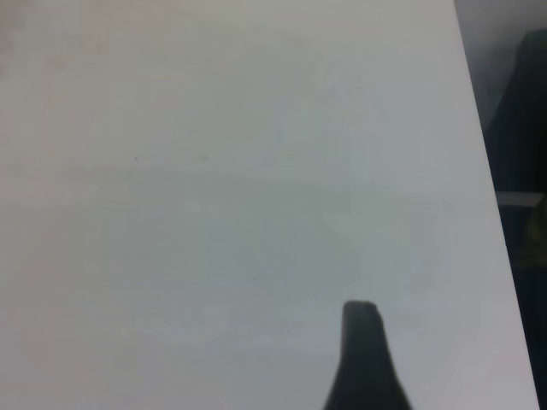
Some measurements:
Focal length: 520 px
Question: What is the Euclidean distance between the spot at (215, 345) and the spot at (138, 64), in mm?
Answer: 324 millimetres

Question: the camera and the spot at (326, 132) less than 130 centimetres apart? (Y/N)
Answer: Y

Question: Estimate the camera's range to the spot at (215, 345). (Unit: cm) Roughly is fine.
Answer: 42 centimetres

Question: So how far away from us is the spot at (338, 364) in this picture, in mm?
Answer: 425 millimetres

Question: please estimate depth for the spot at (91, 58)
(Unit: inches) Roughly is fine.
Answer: 22 inches

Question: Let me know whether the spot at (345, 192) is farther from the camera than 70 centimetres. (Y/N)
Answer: N

